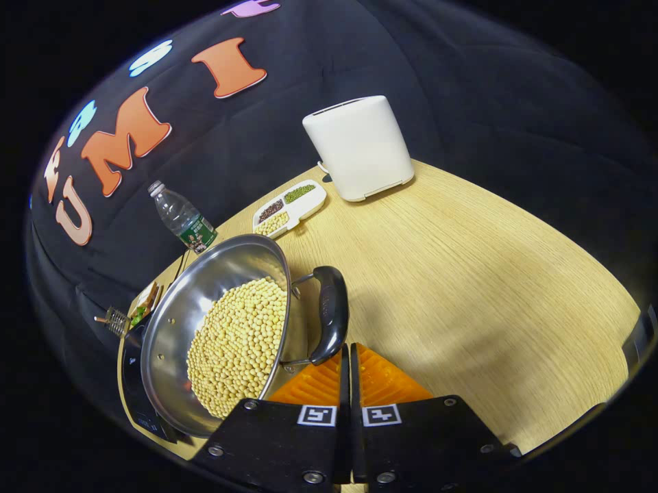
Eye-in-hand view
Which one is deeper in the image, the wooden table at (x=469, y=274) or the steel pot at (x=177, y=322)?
the steel pot
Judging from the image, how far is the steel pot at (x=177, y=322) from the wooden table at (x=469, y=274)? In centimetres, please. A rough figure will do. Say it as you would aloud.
thirty-five centimetres
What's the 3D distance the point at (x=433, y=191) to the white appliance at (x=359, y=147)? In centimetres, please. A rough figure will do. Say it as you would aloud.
eleven centimetres
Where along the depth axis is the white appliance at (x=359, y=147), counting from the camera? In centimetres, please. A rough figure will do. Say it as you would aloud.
twenty-three centimetres
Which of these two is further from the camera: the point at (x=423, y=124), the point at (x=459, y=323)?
the point at (x=423, y=124)
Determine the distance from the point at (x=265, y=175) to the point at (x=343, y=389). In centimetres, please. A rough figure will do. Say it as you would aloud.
sixty-one centimetres
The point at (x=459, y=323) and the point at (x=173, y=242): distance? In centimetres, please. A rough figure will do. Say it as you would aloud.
seventy-six centimetres
